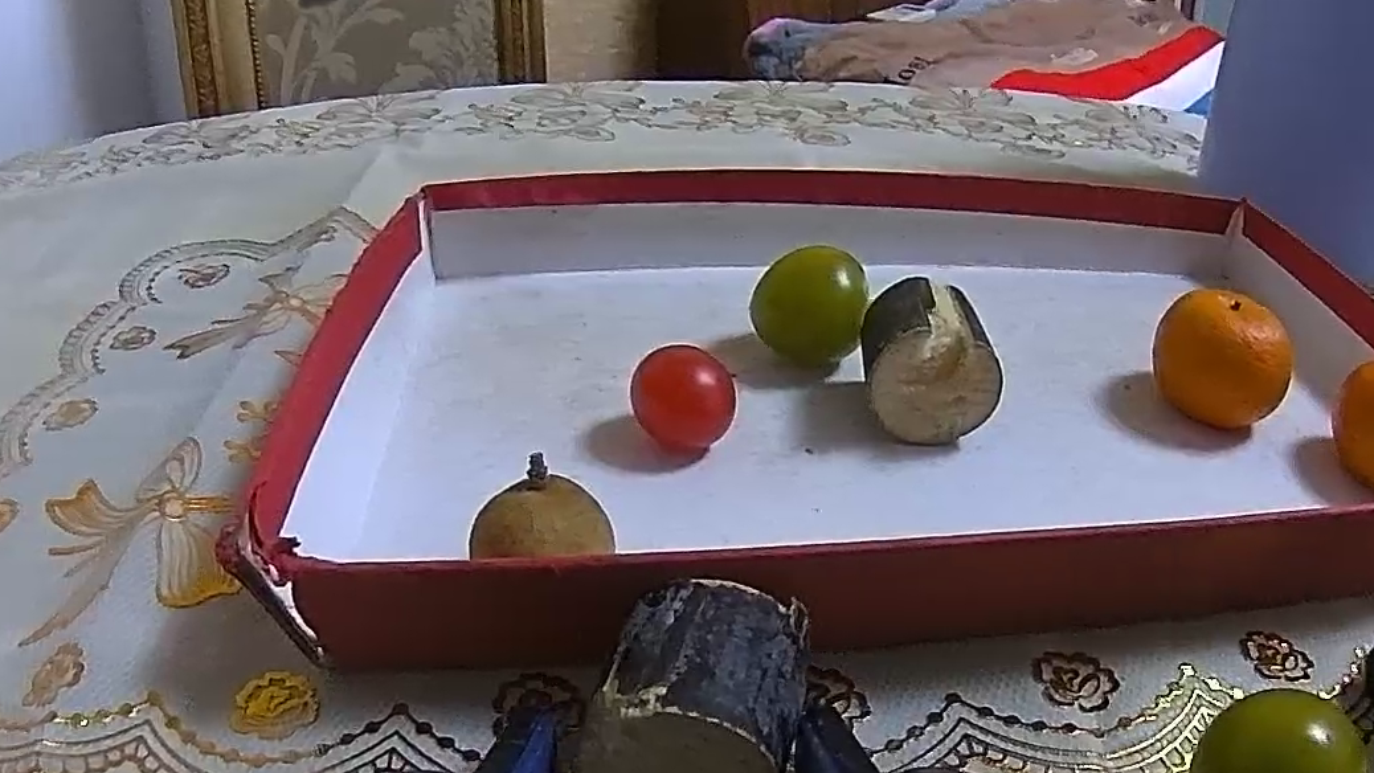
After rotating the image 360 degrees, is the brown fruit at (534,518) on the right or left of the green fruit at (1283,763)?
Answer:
Left.
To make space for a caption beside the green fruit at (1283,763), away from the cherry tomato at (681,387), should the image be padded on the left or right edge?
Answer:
Right.
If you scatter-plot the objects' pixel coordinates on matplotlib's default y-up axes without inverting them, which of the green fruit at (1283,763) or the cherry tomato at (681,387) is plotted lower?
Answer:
The cherry tomato.
